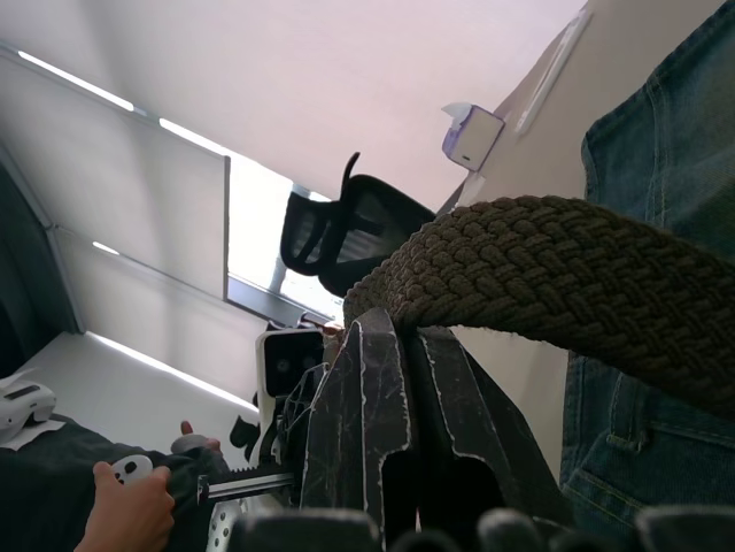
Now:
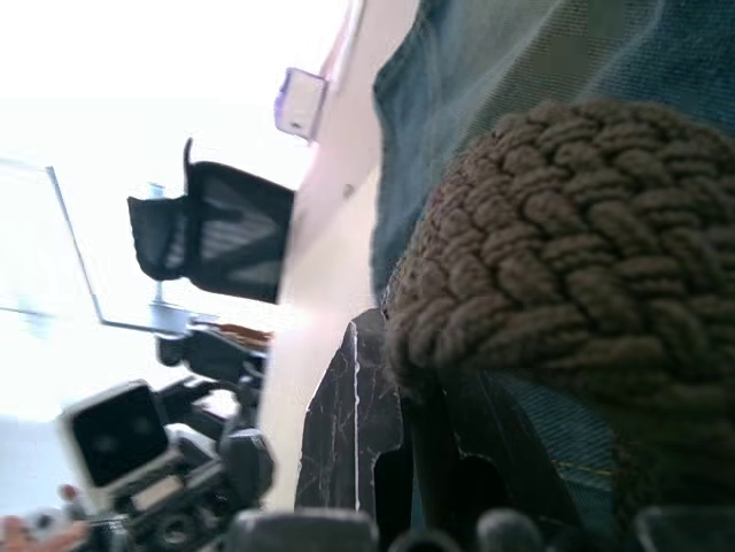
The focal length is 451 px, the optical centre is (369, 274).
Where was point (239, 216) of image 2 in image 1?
[381, 232]
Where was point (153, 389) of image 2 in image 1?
hidden
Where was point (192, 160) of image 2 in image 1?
[354, 173]
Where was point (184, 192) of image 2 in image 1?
[338, 199]
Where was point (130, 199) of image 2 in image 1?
[292, 195]
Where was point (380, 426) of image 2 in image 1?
on the gripper
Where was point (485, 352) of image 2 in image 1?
on the gripper
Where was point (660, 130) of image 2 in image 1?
on the gripper
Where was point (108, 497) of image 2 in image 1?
hidden
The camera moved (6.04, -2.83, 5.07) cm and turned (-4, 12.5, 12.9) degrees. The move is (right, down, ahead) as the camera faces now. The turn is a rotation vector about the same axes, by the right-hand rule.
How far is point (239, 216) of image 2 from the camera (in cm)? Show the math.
Same point in image 1: (381, 232)
Lens distortion: small
With the camera's turn undone = (381, 232) rotated by (4, -12.5, -12.9) degrees = (268, 209)
Disparity in x = 268 − 239 = 29 px
Pixels from centre = 268 − 369 = -101 px
Depth = (focal length × move right − pixels from centre × move ahead) / disparity = (451 × 6.04 − (-101) × 5.07) / 29 = (2724.04 − (-512.07)) / 29 = 3236.11 / 29 = 111.6 cm
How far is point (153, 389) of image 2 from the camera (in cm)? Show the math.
Same point in image 1: hidden, so can't triangulate
Depth ≈ 24.3 cm
